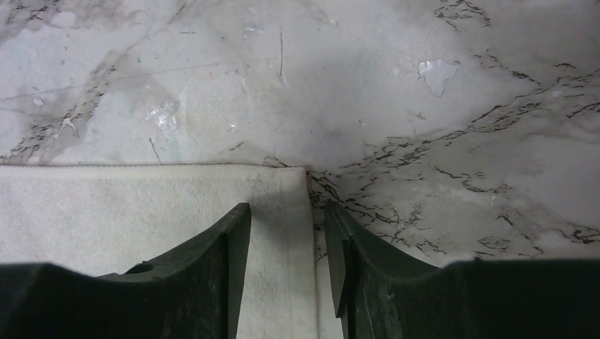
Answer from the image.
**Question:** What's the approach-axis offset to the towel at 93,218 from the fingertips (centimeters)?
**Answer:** 1.2

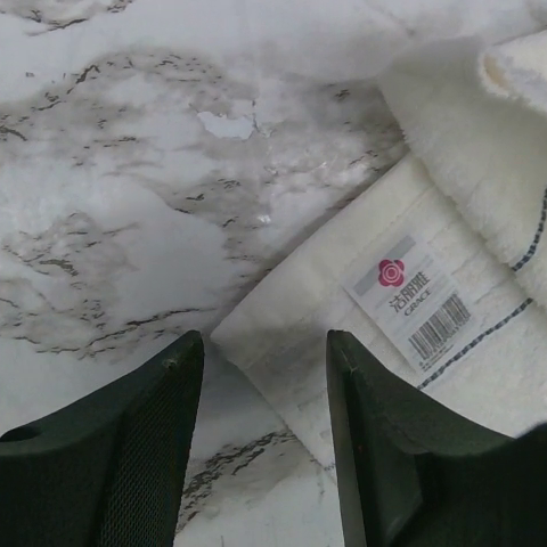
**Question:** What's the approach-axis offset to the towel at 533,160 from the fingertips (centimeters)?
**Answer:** 3.9

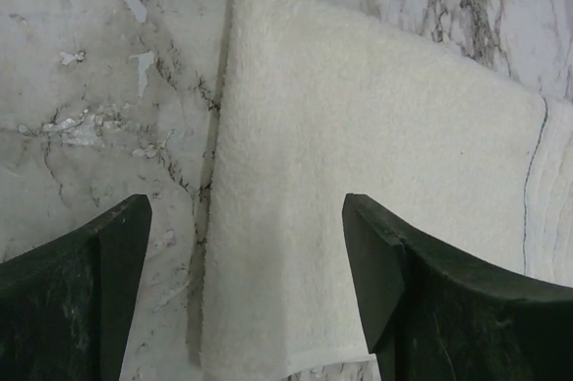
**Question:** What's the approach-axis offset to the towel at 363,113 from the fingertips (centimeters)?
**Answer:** 6.2

